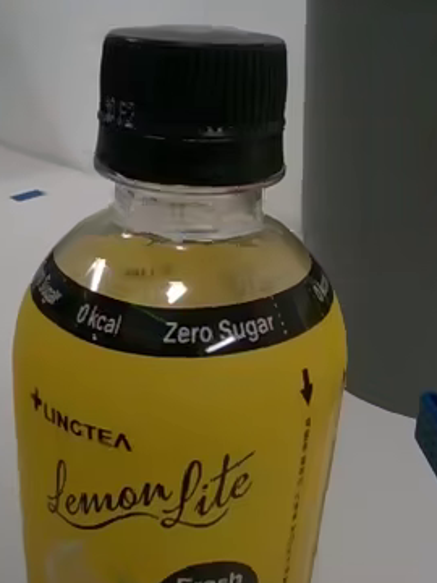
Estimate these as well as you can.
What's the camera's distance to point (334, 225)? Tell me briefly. That's 34.3 centimetres.
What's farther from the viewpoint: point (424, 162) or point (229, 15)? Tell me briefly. Probably point (229, 15).
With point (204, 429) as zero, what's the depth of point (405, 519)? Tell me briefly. Point (405, 519) is farther by 18.4 centimetres.
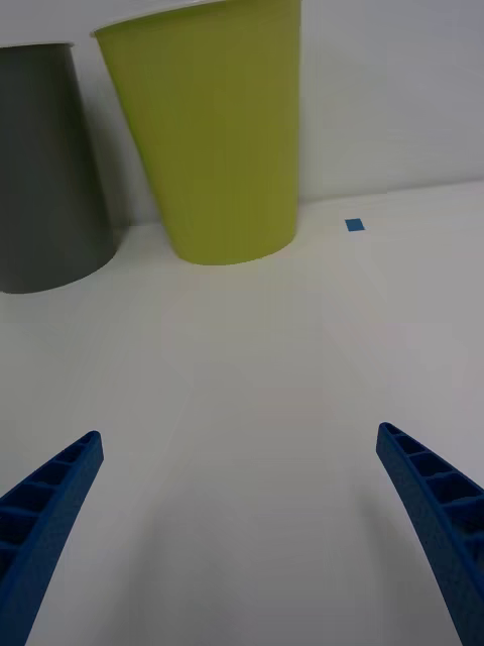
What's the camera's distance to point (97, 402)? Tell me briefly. That's 28.9 centimetres.
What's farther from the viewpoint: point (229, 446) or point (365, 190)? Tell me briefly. Probably point (365, 190).
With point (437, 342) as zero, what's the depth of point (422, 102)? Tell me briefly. Point (422, 102) is farther by 21.6 centimetres.
